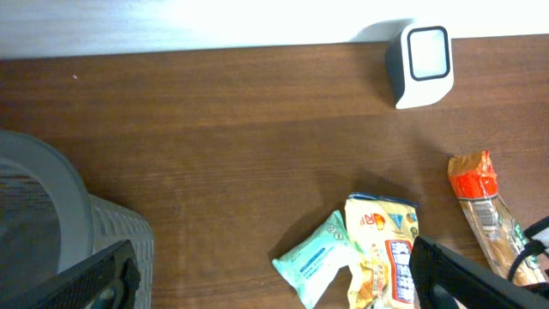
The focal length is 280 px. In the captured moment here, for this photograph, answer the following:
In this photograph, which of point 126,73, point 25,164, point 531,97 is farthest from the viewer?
point 531,97

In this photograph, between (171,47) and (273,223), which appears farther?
(171,47)

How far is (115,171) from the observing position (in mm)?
450

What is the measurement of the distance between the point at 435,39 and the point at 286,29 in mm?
249

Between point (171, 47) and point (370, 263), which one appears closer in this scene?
point (370, 263)

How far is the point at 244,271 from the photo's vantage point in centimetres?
43.1

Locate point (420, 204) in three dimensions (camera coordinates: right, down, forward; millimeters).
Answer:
(250, 85, 478)

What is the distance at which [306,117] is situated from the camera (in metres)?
0.50

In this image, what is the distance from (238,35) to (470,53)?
0.47 meters

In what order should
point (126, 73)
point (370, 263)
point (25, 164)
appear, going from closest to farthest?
point (25, 164) → point (370, 263) → point (126, 73)

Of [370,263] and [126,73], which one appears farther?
[126,73]

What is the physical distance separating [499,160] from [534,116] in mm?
129

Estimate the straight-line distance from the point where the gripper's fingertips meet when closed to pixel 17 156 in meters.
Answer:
0.20

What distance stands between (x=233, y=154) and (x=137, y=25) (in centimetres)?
25.5

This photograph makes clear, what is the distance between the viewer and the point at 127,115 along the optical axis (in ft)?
1.55

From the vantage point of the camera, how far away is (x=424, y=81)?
1.504 feet

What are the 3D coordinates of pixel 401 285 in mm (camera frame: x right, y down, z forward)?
(175, 181, 385)

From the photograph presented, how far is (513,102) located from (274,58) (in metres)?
0.47

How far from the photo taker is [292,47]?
1.729 ft

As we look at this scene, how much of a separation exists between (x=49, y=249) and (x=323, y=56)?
549 mm

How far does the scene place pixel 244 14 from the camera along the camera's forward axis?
0.44 meters

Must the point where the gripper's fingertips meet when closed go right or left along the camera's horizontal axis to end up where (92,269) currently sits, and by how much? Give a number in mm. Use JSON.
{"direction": "left", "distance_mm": 48}

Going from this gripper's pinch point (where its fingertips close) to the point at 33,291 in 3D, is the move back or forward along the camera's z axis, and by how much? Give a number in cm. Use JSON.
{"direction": "back", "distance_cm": 3.3}

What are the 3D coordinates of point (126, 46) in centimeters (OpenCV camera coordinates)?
(-26.2, -19.0, 48.4)

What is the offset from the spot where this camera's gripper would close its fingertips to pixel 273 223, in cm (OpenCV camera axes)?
(-0.4, 7.7, 35.6)

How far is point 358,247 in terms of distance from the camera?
414 mm

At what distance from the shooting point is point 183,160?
1.517ft
